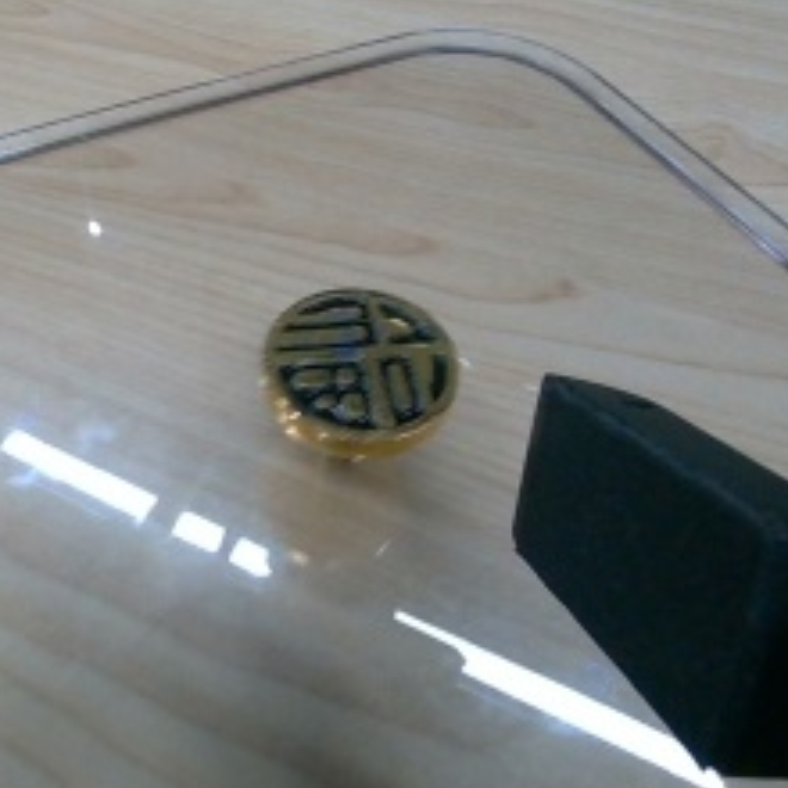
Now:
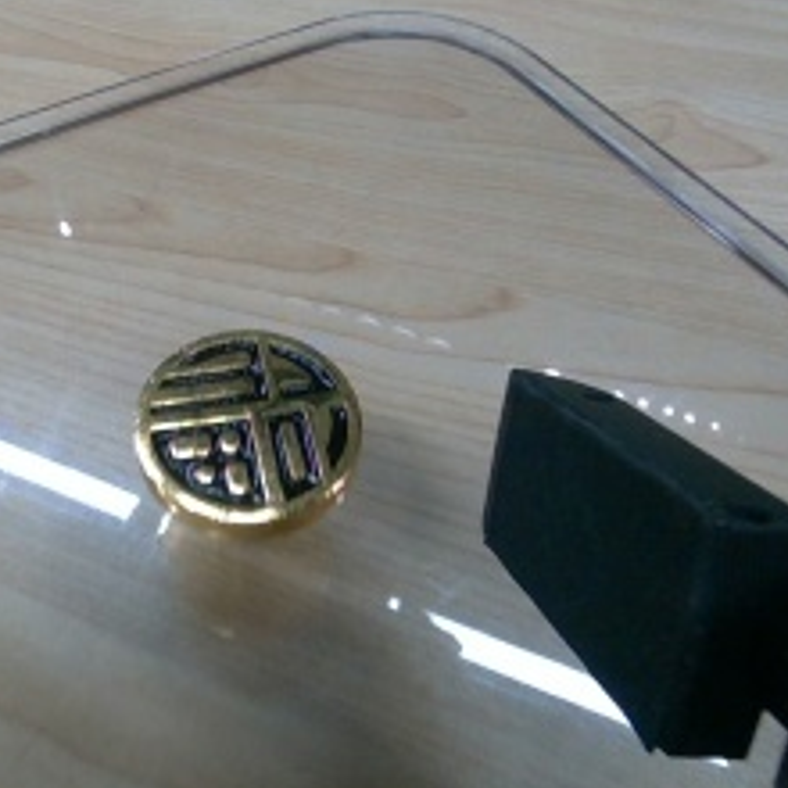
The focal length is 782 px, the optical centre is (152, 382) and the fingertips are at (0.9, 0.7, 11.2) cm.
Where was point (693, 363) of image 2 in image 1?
[734, 351]
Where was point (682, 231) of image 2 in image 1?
[730, 238]
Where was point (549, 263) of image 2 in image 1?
[607, 259]
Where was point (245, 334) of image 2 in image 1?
[356, 292]
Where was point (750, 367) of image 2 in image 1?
[787, 357]
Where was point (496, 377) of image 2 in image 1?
[555, 356]
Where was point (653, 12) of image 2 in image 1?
[708, 44]
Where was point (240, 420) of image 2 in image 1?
[355, 360]
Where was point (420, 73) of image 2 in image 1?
[492, 87]
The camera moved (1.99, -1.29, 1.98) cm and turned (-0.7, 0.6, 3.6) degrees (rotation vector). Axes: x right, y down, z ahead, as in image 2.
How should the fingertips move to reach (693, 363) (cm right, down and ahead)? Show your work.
In image 1: (734, 351)
Lens distortion: small
With the camera's turn undone = (734, 351) rotated by (0.7, -0.6, -3.6) degrees = (718, 306)
Parallax in y = 306 - 363 = -57 px
Pixels from centre = 306 - 382 = -76 px
Depth = (focal length · move down - pixels from centre · move ahead) / parallax = (782 · (-1.29) - (-76) · 1.98) / (-57) = (-1008.78 - (-150.48)) / (-57) = -858.3 / (-57) = 15.1 cm
Right of the camera ≈ 10.6 cm
Down from the camera ≈ -0.4 cm
From the fingertips = (right, down, depth) - fingertips = (10.6, -0.4, 15.1) - (0.9, 0.7, 11.2) = (9.7, -1.1, 3.9) cm
Between the fingers? no
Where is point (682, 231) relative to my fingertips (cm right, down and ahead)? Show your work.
In image 1: (730, 238)
Lens distortion: small
With the camera's turn undone = (730, 238) rotated by (0.7, -0.6, -3.6) degrees = (709, 194)
Parallax in y = 194 - 231 = -37 px
Pixels from centre = 194 - 382 = -188 px
Depth = (focal length · move down - pixels from centre · move ahead) / parallax = (782 · (-1.29) - (-188) · 1.98) / (-37) = (-1008.78 - (-372.24)) / (-37) = -636.54 / (-37) = 17.2 cm
Right of the camera ≈ 11.8 cm
Down from the camera ≈ -3.4 cm
From the fingertips = (right, down, depth) - fingertips = (11.8, -3.4, 17.2) - (0.9, 0.7, 11.2) = (10.9, -4.1, 6.0) cm
Between the fingers? no
